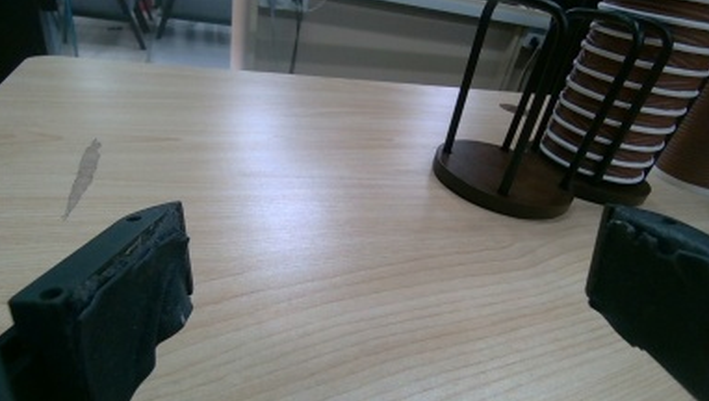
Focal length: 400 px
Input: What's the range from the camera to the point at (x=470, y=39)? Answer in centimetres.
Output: about 172.9 cm
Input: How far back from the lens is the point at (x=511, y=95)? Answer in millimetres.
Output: about 618 mm
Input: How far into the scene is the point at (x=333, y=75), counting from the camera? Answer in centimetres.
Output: about 160.6 cm
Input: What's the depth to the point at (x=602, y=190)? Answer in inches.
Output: about 12.6 in
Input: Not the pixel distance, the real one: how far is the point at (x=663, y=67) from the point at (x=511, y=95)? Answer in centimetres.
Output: about 35.6 cm
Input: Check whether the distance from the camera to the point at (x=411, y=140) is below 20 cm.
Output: no
